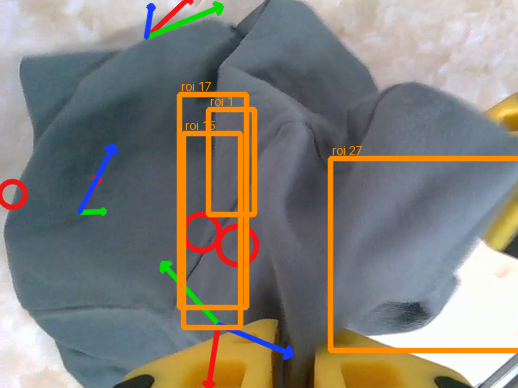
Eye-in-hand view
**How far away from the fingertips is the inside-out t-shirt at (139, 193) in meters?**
0.184

